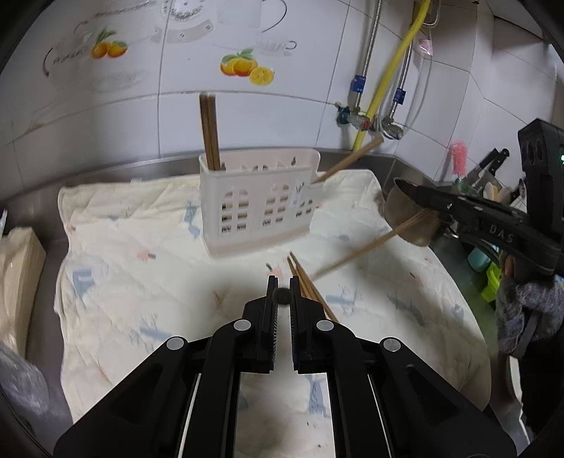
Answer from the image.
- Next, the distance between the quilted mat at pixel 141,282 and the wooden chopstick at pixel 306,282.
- roughly 9.4 inches
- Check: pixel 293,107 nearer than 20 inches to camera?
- yes
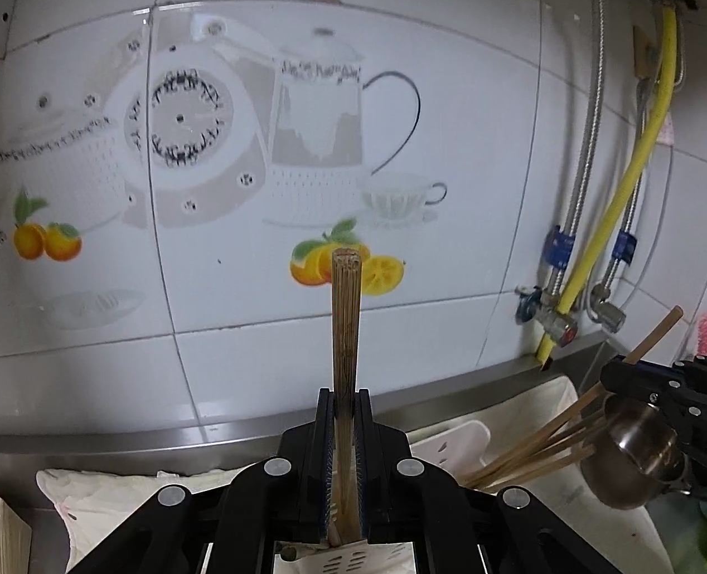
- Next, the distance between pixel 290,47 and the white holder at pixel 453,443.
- roughly 13.9 inches
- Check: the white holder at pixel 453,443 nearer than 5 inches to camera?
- no
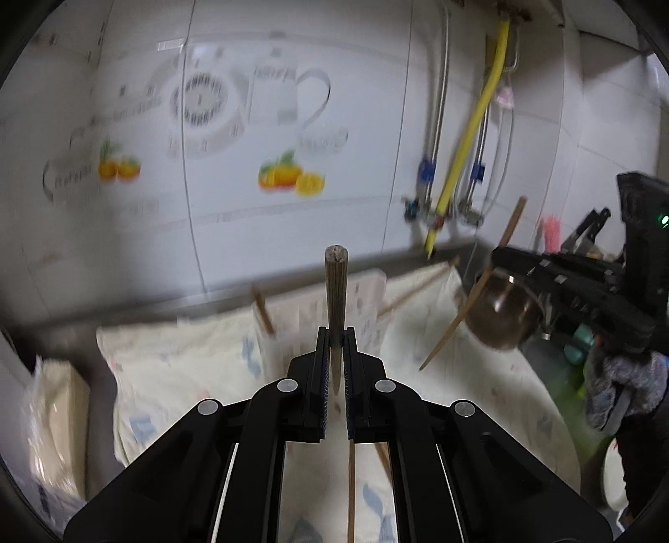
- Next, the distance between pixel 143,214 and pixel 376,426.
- roughly 14.0 inches
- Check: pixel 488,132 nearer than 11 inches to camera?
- no
